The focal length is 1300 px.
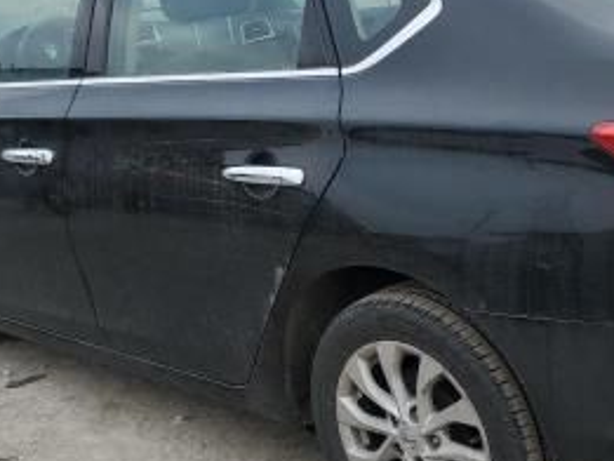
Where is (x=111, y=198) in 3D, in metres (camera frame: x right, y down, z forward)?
(-0.55, -0.09, 3.75)

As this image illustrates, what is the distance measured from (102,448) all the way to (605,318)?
6.78 feet

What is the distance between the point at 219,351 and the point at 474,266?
3.38 feet

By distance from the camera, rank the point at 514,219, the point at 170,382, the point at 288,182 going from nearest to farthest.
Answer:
1. the point at 514,219
2. the point at 288,182
3. the point at 170,382

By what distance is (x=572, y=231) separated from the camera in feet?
8.57

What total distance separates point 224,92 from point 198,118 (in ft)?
0.33

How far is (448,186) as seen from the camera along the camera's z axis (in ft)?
9.30

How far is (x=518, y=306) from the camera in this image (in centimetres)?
274

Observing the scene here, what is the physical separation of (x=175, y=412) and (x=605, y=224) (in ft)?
7.10

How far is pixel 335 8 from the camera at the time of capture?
3205 mm

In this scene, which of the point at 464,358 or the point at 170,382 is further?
the point at 170,382

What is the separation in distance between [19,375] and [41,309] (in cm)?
69

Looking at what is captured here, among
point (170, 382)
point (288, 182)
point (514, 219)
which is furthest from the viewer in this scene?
point (170, 382)

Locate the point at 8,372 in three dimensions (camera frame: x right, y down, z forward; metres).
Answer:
(-1.09, 0.52, 4.88)

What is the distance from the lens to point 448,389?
3062 millimetres

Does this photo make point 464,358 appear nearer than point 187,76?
Yes

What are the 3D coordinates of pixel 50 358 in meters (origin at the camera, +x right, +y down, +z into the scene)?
(-0.96, 0.48, 4.97)

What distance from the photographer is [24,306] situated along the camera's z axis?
4316mm

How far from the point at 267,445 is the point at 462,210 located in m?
1.52

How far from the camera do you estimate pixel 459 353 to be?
9.45 ft

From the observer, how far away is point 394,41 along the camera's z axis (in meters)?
3.05

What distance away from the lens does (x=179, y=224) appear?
3.55 m
